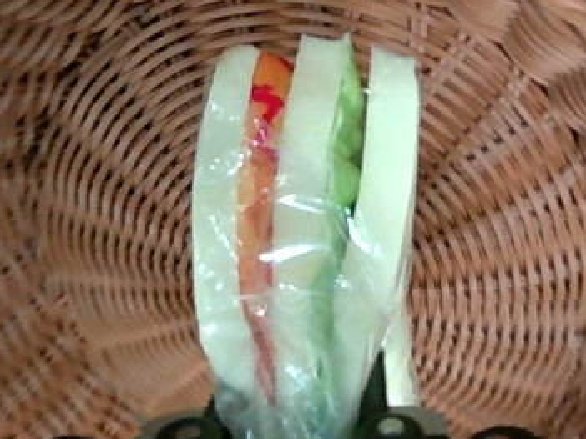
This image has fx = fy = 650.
camera-nearest of point column 516, row 224 and point column 546, row 423	point column 516, row 224
the sandwich at column 304, row 236 depth (from camera)	139 mm
3D distance between point column 516, row 224 and the sandwich at column 304, row 236	101 mm
